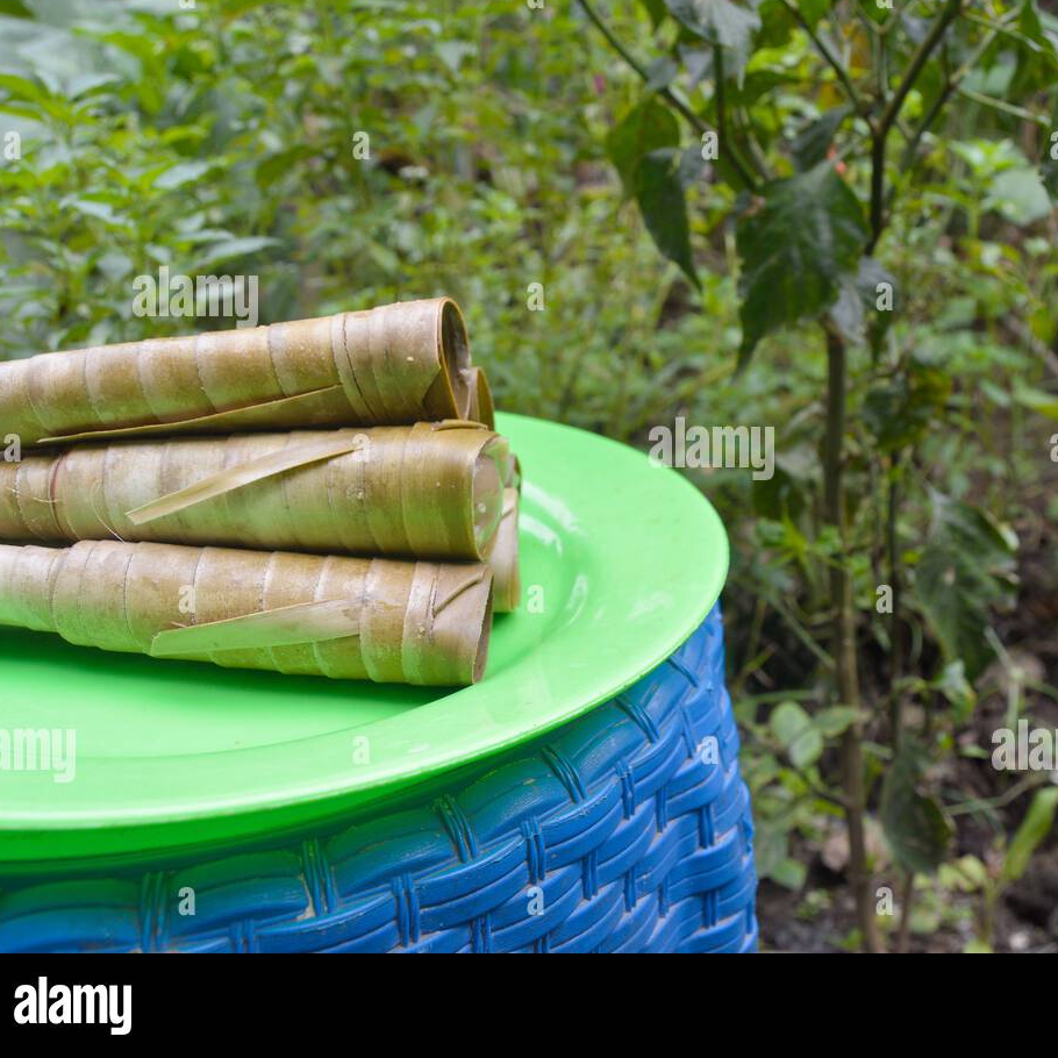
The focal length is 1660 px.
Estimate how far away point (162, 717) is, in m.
0.629
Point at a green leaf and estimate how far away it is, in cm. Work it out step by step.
Pixel: (796, 251)
Endpoints: (741, 362), (836, 171)
Span in pixels = √((836 − 741)² + (362 − 171)²) = 213 px
Physical span ≈ 10.0 cm
Distance = focal length × physical span ÷ span in pixels = 1660 × 10.0 ÷ 213 = 77.9 cm
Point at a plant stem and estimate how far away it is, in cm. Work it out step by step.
Pixel: (845, 638)
Endpoints: (831, 326), (872, 951)
Span in pixels = √((872 − 831)² + (951 − 326)²) = 626 px
Physical span ≈ 34.8 cm
Distance = focal length × physical span ÷ span in pixels = 1660 × 34.8 ÷ 626 = 92.3 cm
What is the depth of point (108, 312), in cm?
86.8
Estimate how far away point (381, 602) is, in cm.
63.0
